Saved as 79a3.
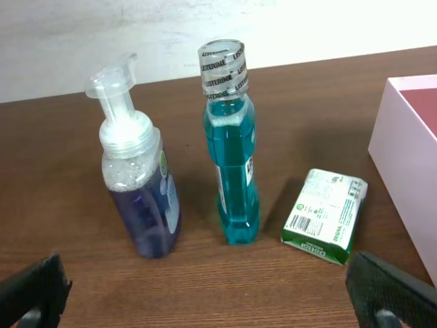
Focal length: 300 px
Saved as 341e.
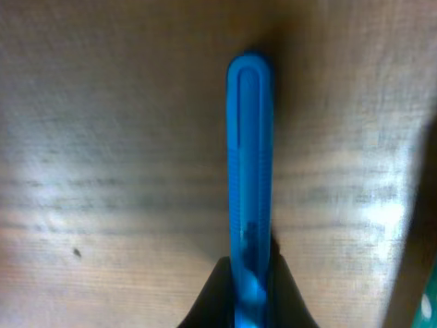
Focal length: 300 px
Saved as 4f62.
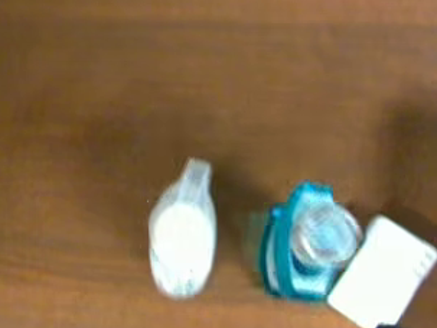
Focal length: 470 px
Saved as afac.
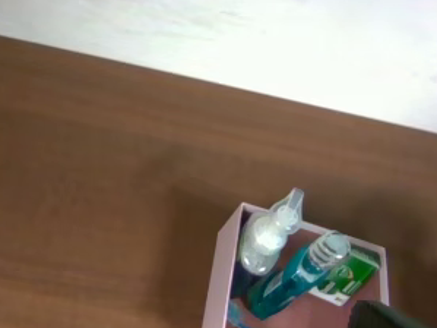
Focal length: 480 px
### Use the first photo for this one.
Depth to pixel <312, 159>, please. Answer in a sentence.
Pixel <312, 159> sits about 36.3 cm away.

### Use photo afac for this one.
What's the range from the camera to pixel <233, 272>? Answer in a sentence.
It's 59.7 cm away.

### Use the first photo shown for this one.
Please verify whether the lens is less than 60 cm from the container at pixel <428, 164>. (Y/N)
Y.

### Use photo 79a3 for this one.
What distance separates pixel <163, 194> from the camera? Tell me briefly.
24.6 cm.

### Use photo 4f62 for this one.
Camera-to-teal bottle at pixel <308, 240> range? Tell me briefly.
Roughly 26.5 cm from the viewpoint.

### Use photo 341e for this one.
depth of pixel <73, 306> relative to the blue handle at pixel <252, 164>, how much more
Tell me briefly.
Roughly 6.9 cm.

